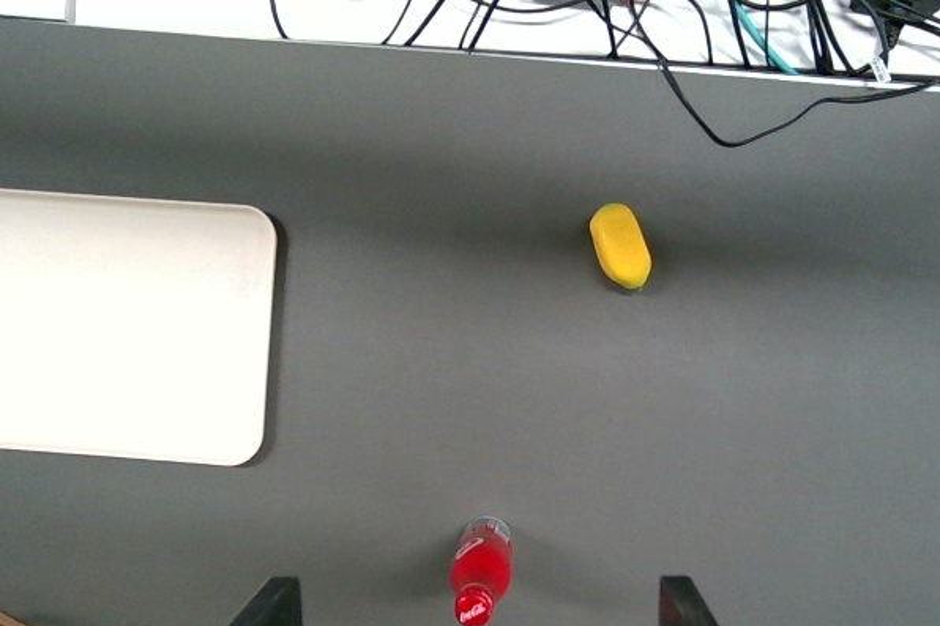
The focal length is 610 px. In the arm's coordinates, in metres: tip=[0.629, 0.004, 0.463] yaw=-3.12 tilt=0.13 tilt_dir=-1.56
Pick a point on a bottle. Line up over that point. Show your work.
Bottle: pixel (478, 571)
Spot straight below the gripper: (505, 433)
Gap right in the image ≈ -0.022 m
Gap up in the image ≈ -0.099 m
Image right, in the arm's axes = (cos(yaw), sin(yaw)) = (cos(-3.12), sin(-3.12)) = (-1.000, -0.022)
Image up, in the arm's axes = (-sin(yaw), cos(yaw)) = (0.022, -1.000)
Move = gap right · image right + gap up · image up = -0.022 · (-1.000, -0.022) + (-0.099) · (0.022, -1.000) = (0.020, 0.099) m
Goal = tip + move = (0.629, 0.004) + (0.020, 0.099) = (0.649, 0.103) m
Length of the move = √(0.020² + 0.099²) = 0.101 m
Lined up before moving (within 0.02 m)? 0.101 ≥ 0.02, so no
